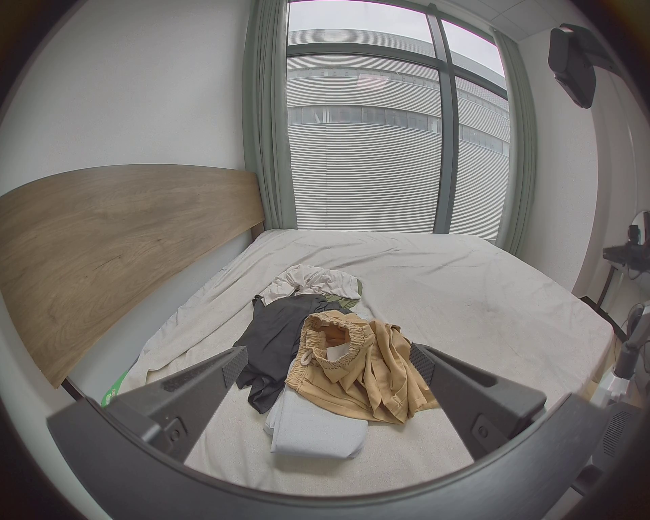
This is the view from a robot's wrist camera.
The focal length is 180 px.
> In this photo, does point (272, 133) lie less than 260 centimetres from the point the shot was taken from?
Yes.
> Identify whichever of point (276, 314) and point (308, 194) lies farther from the camera.
Point (308, 194).
> What depth does the camera see point (257, 402) at? Roughly is fine. Spell it out.
Twenty-four centimetres.
> How far back from the lens is point (352, 372)? Roughly is fine. Spell it out.
Twenty-eight centimetres.
> How much distance lies between point (272, 133) and point (295, 270), point to point? Roughly is fine. Spell it out.
One hundred ten centimetres.
> Is point (322, 120) more than 50 centimetres from where the picture was taken?
Yes.
